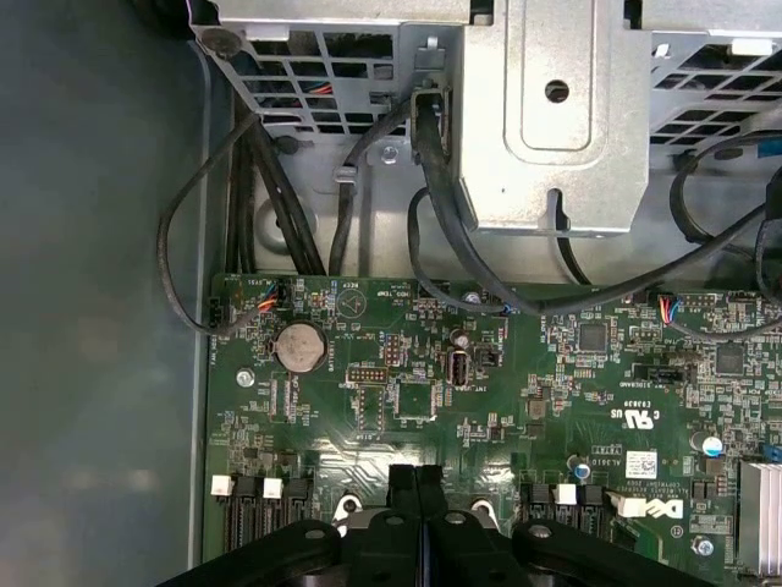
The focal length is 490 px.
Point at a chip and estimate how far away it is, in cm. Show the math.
Location: (728, 354)
Edge pixels: (730, 344), (730, 374)
Apparent size = 374 - 344 = 30 px
Physical size ≈ 1.3 cm
Depth = focal length · physical size / apparent size = 490 · 1.3 / 30 = 21.2 cm
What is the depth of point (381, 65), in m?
0.150
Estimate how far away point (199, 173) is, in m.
0.178
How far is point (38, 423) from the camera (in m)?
0.112
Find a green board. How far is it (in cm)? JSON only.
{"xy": [604, 385], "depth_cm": 20.3}
